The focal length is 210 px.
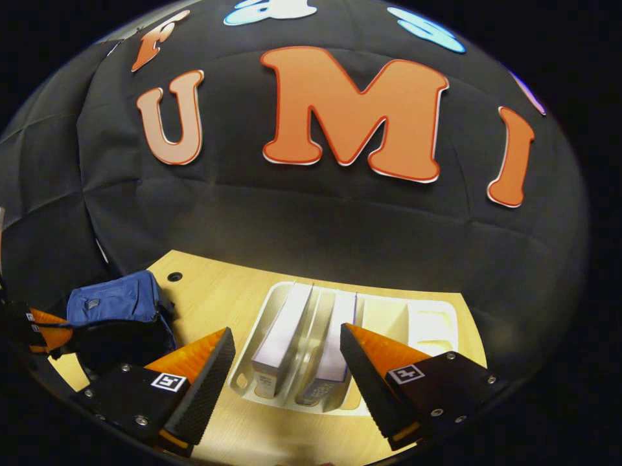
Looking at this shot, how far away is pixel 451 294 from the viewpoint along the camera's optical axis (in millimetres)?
571

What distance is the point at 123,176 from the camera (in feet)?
1.390

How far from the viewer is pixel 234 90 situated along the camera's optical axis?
32.2 centimetres

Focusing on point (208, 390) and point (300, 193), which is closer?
point (208, 390)

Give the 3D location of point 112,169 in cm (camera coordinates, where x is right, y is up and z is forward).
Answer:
(-59.2, 23.6, 38.6)

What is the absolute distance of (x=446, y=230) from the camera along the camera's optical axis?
0.438 metres

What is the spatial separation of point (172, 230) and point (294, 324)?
0.570 meters

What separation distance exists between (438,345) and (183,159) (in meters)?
0.729

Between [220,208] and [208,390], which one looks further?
[220,208]

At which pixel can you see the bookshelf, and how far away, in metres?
(381,310), 0.354 metres

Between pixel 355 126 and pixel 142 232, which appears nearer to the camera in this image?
pixel 355 126

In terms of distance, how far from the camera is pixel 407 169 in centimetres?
36.8

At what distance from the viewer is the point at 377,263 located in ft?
1.827

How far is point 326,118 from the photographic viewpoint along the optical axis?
0.338 metres

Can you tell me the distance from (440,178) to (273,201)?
1.276ft

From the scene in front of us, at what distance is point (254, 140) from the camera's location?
392mm

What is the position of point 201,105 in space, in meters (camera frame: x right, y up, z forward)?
(-0.236, 0.342, 0.344)

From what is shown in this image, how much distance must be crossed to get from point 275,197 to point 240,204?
0.333 feet
